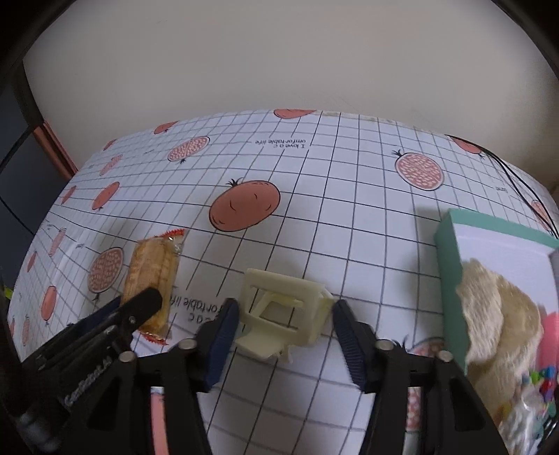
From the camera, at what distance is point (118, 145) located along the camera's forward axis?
408 mm

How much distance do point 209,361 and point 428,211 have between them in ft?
0.678

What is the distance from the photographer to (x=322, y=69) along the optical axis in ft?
0.836

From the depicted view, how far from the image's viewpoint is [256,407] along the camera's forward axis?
4.32 inches

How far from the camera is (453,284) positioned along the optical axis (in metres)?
0.112

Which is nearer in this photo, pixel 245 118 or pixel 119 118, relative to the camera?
pixel 245 118

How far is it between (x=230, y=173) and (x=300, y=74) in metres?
0.223

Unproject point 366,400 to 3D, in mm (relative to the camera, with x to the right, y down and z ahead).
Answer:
(52, 96, 102)

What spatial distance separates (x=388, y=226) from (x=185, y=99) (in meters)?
0.466

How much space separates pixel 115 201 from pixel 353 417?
0.385 m

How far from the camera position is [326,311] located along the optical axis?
0.373ft

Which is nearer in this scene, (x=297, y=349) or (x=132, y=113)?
(x=297, y=349)

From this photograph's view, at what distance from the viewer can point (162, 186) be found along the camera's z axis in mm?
244

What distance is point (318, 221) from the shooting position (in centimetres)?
17.8

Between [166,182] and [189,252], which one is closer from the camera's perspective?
[189,252]

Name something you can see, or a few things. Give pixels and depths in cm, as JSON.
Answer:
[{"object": "cream plastic clip", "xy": [280, 315], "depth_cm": 14.1}]

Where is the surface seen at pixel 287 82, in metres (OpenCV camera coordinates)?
(0.006, -0.278, 0.287)

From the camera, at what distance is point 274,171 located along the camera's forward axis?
220 mm
